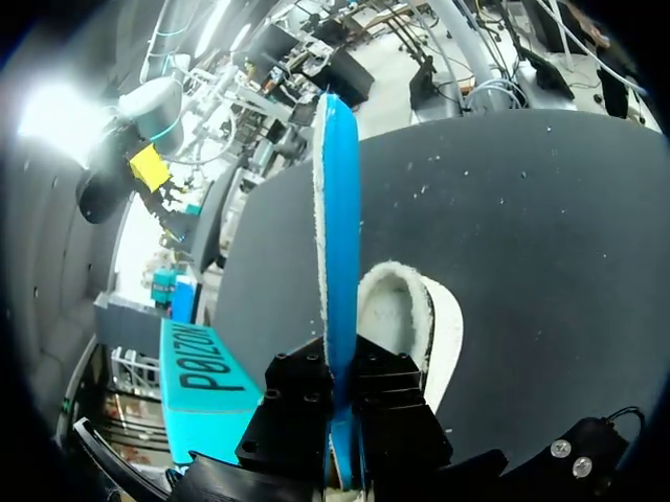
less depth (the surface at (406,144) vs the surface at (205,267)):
the surface at (406,144)
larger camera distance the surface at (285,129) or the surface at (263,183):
the surface at (285,129)
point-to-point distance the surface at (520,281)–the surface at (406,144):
18.6 centimetres
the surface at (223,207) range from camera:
105.0 centimetres
